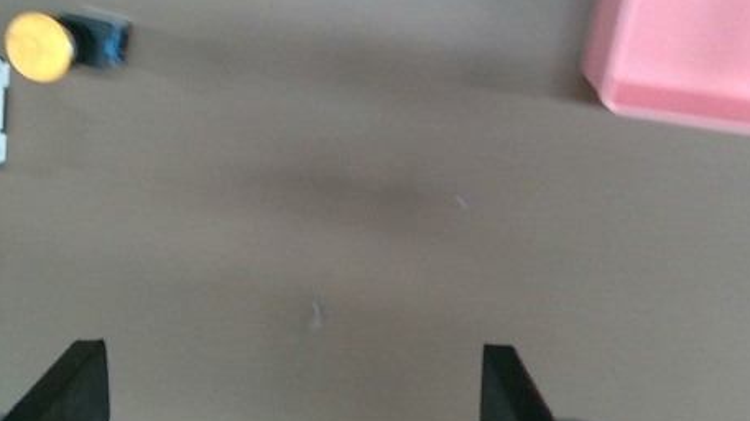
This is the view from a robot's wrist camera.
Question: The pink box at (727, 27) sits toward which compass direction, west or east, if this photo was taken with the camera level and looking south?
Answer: West

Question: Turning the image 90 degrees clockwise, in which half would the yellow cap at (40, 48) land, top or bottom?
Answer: Top

